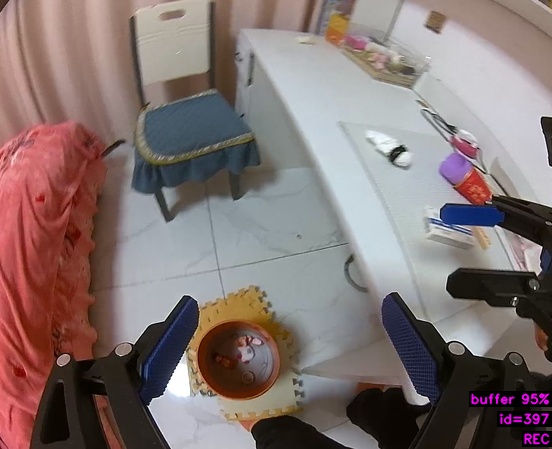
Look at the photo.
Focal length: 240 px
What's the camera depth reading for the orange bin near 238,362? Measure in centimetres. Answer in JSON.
{"answer_cm": 71.8}
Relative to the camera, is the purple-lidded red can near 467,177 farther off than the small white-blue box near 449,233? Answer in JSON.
{"answer": true}
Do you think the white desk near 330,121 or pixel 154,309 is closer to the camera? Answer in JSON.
{"answer": "white desk near 330,121"}
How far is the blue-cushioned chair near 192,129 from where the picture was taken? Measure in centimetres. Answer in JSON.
{"answer_cm": 84.0}
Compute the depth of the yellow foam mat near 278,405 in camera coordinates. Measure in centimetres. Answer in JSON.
{"answer_cm": 67.3}
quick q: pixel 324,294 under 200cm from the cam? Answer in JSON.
{"answer": true}
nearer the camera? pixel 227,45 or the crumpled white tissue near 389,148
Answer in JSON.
{"answer": "crumpled white tissue near 389,148"}
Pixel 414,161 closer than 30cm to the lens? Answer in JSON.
{"answer": false}
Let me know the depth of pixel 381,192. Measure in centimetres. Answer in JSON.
{"answer_cm": 37.1}
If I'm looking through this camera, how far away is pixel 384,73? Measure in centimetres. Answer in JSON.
{"answer_cm": 66.0}
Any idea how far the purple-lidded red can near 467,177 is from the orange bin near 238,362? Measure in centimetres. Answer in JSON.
{"answer_cm": 83.7}
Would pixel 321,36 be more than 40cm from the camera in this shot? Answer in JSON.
{"answer": true}
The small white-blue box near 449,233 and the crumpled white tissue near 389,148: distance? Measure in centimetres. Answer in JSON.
{"answer_cm": 18.6}
